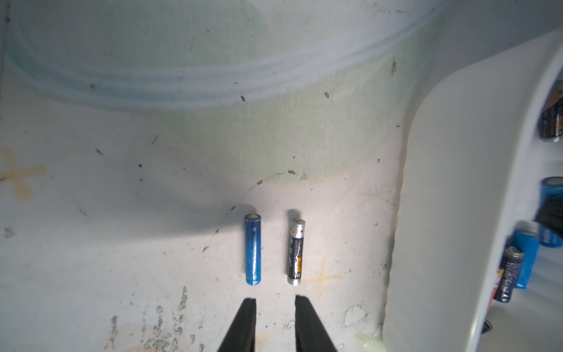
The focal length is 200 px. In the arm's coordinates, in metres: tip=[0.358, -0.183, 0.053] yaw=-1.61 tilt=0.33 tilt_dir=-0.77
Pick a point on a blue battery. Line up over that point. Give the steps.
Blue battery: at (253, 219)
Spot straight below the gripper: (263, 251)
Gap right in the image ≈ -0.007 m
Gap up in the image ≈ 0.026 m
Image right, in the arm's axes = (cos(yaw), sin(yaw)) = (cos(-1.61), sin(-1.61)) = (-0.039, -0.999)
Image up, in the arm's axes = (-sin(yaw), cos(yaw)) = (0.999, -0.039)
Move = gap right · image right + gap up · image up = -0.007 · (-0.039, -0.999) + 0.026 · (0.999, -0.039) = (0.026, 0.006) m
New position = tip + move = (0.358, -0.183) + (0.026, 0.006) = (0.384, -0.177) m
Length of the move = √(0.026² + 0.006²) = 0.027 m
Lined up to begin with (within 0.02 m)? 0.027 ≥ 0.02, so no
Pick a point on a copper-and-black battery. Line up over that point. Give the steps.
Copper-and-black battery: at (298, 223)
Spot straight below the gripper: (263, 251)
Gap right in the image ≈ 0.021 m
Gap up in the image ≈ 0.021 m
Image right, in the arm's axes = (cos(yaw), sin(yaw)) = (cos(-1.61), sin(-1.61)) = (-0.039, -0.999)
Image up, in the arm's axes = (-sin(yaw), cos(yaw)) = (0.999, -0.039)
Move = gap right · image right + gap up · image up = 0.021 · (-0.039, -0.999) + 0.021 · (0.999, -0.039) = (0.020, -0.022) m
New position = tip + move = (0.358, -0.183) + (0.020, -0.022) = (0.378, -0.205) m
Length of the move = √(0.020² + (-0.022)²) = 0.030 m
Lined up to begin with (within 0.02 m)? 0.030 ≥ 0.02, so no
